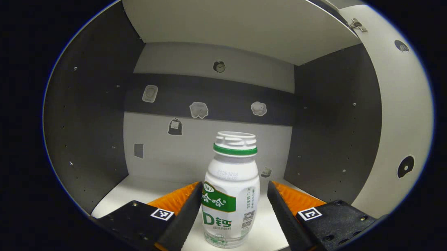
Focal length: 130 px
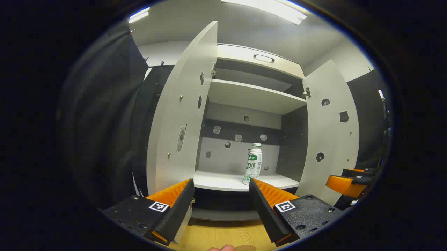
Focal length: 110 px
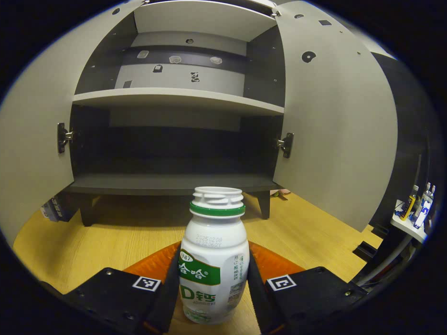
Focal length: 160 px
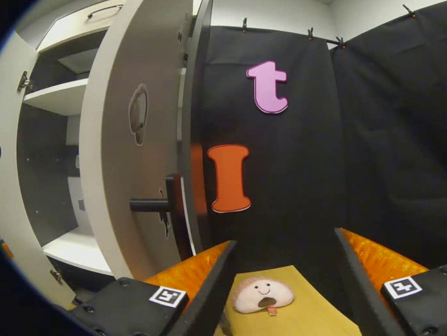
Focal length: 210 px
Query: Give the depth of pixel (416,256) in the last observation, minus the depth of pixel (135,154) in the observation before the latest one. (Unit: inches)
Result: 3in
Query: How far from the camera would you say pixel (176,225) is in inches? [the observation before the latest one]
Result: approx. 12in
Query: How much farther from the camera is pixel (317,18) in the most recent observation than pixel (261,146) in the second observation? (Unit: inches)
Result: 26in
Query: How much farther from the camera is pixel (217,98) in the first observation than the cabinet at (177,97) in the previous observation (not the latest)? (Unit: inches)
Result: 3in
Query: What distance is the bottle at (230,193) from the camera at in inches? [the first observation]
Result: approx. 3in
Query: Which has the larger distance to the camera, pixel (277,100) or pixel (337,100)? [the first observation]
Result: pixel (277,100)
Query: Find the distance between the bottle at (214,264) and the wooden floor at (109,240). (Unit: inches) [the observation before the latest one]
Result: approx. 11in
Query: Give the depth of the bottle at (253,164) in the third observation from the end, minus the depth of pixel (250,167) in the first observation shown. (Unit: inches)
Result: 12in
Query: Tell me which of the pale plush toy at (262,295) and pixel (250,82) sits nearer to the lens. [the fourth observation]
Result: the pale plush toy at (262,295)
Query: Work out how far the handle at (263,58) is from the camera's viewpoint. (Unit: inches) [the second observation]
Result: approx. 18in
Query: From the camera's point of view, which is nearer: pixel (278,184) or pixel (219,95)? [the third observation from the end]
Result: pixel (278,184)
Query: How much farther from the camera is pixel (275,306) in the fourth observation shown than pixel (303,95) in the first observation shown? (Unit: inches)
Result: 12in
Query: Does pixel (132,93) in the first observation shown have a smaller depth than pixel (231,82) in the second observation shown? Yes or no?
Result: yes
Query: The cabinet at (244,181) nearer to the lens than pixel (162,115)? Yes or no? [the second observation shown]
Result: no
